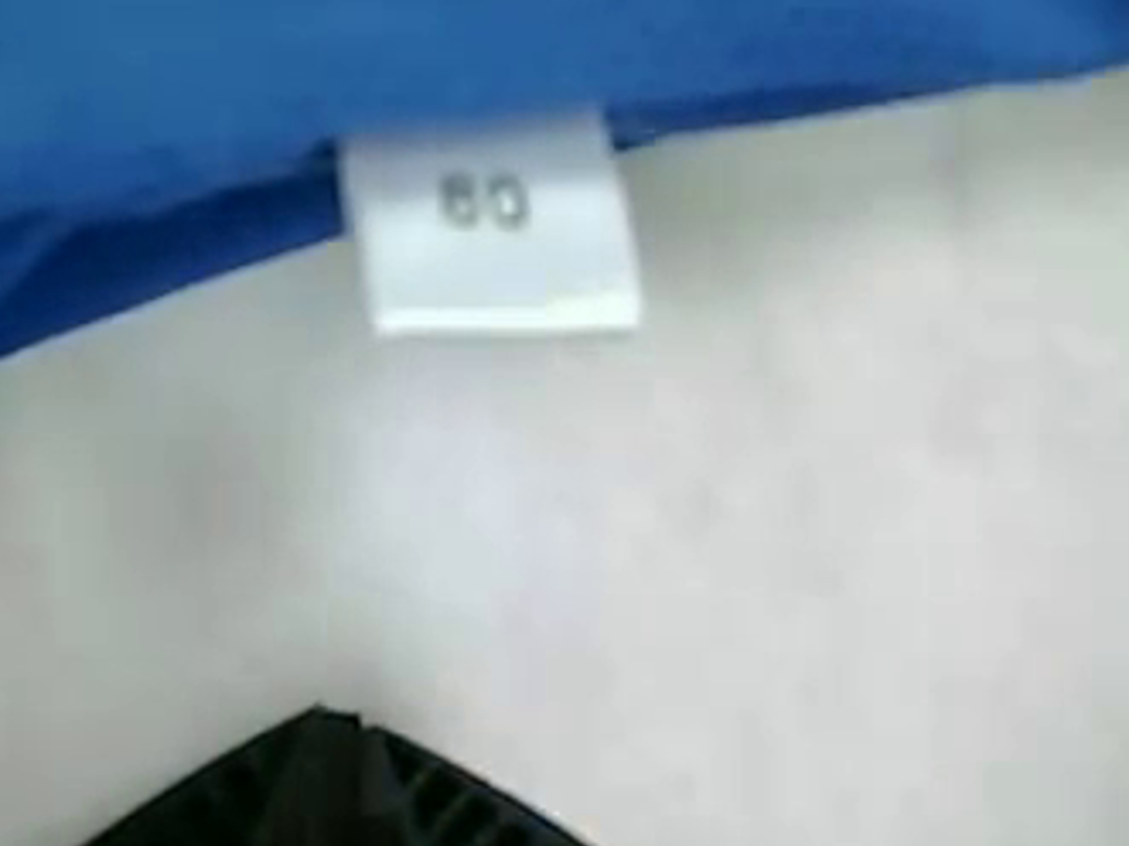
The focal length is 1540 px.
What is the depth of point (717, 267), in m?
0.114
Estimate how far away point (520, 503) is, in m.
0.120
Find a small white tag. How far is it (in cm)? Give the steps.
Location: (486, 226)
Endpoints: (358, 247), (630, 218)
Span in the image = sqrt((630 - 358)**2 + (247 - 218)**2) = 274 px
True span ~ 1.7 cm
Depth = focal length * true span / span in the image = 1540 * 1.7 / 274 = 9.6 cm
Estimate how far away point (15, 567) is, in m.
0.125
